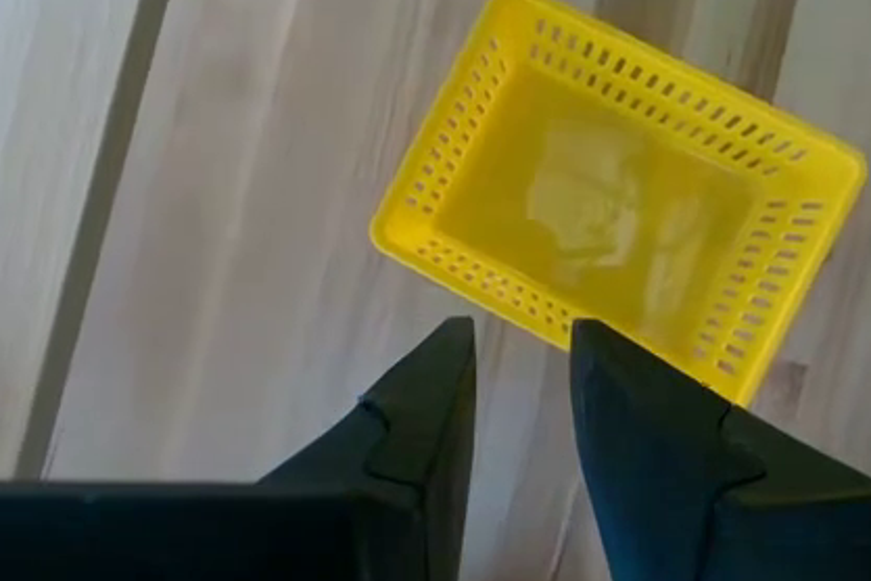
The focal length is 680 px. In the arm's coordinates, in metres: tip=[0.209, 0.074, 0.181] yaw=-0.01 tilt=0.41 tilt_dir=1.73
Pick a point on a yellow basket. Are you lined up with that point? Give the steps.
Yellow basket: at (615, 195)
Where the gripper would land: (528, 303)
Gap right in the image ≈ 0.039 m
Gap up in the image ≈ 0.046 m
Image right, in the arm's axes = (cos(yaw), sin(yaw)) = (cos(-0.01), sin(-0.01)) = (1.000, -0.010)
Image up, in the arm's axes = (-sin(yaw), cos(yaw)) = (0.010, 1.000)
Move = gap right × image right + gap up × image up = 0.039 × (1.000, -0.010) + 0.046 × (0.010, 1.000) = (0.039, 0.046) m
New position = tip + move = (0.209, 0.074) + (0.039, 0.046) = (0.248, 0.120) m
Distance to move = √(0.039² + 0.046²) = 0.060 m
Lined up (within 0.02 m)? 0.060 ≥ 0.02, so no
